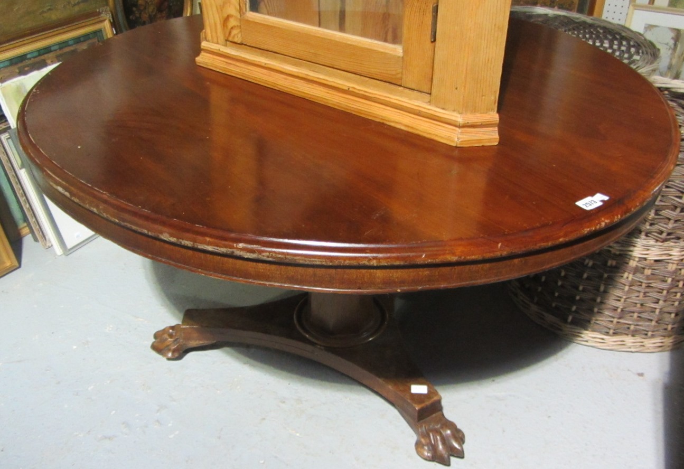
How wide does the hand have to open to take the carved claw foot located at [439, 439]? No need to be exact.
0.1 m.
